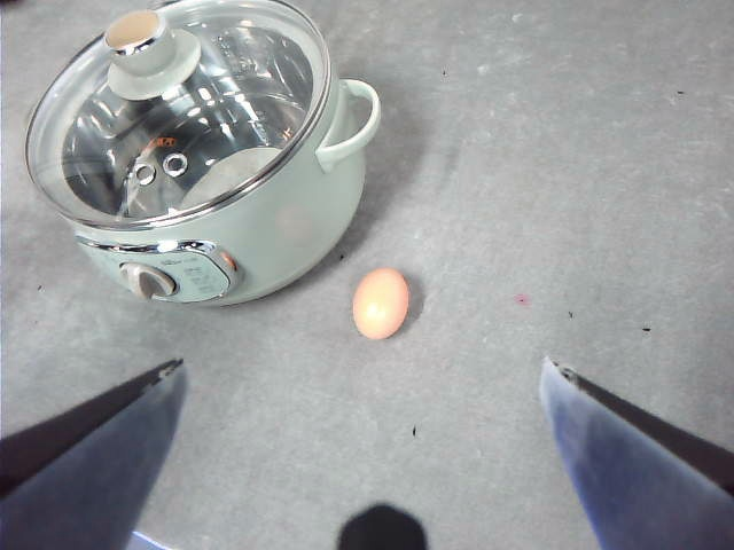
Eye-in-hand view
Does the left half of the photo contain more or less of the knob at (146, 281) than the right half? More
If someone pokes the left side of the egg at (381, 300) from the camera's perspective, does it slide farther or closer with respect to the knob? Farther
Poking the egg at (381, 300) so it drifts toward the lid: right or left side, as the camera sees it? Right
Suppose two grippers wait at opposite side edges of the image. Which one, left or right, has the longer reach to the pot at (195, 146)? Right
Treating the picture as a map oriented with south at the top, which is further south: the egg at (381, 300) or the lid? The lid
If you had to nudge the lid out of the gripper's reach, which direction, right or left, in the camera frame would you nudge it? Left
